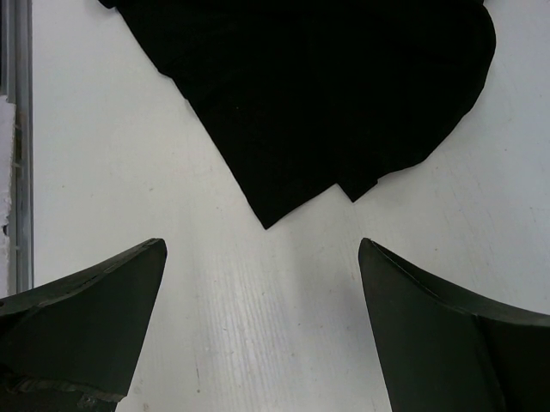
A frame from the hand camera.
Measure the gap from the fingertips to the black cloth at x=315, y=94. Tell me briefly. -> 18.7 cm away.
